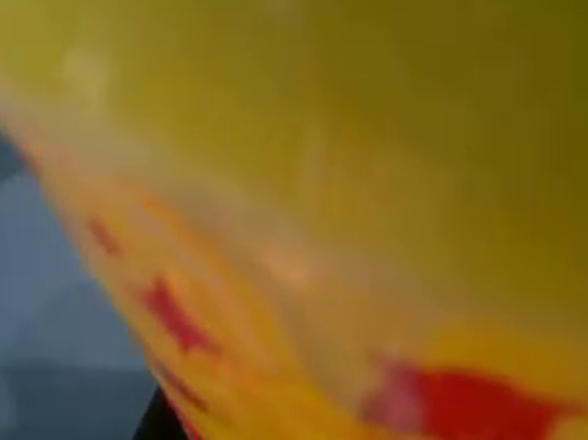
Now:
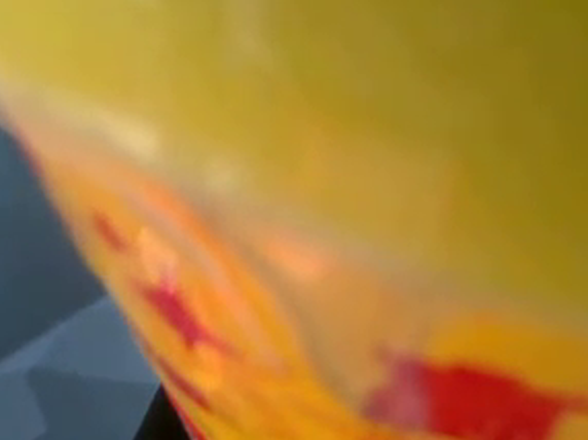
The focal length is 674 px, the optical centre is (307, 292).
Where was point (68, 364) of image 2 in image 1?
out of view
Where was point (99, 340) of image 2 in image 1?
out of view
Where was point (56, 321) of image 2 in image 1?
out of view
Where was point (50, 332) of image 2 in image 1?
out of view
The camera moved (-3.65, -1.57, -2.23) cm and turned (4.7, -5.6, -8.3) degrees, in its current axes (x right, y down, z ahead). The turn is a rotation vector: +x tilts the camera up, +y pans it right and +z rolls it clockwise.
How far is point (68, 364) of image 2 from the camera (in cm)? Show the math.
In image 1: out of view, so can't triangulate
Estimated depth: about 28.2 cm
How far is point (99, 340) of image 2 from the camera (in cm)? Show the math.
In image 1: out of view, so can't triangulate
Estimated depth: about 29.1 cm
